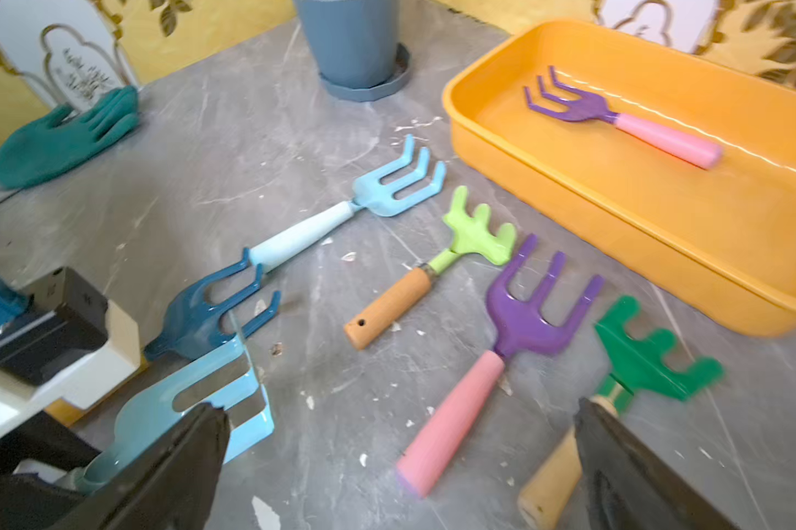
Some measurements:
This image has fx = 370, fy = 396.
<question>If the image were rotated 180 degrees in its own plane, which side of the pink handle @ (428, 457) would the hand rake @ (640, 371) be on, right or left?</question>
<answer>left</answer>
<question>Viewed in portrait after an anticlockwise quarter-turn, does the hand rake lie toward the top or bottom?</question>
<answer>top</answer>
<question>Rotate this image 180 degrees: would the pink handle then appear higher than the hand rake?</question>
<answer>yes</answer>
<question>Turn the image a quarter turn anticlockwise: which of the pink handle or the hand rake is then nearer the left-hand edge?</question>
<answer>the hand rake</answer>
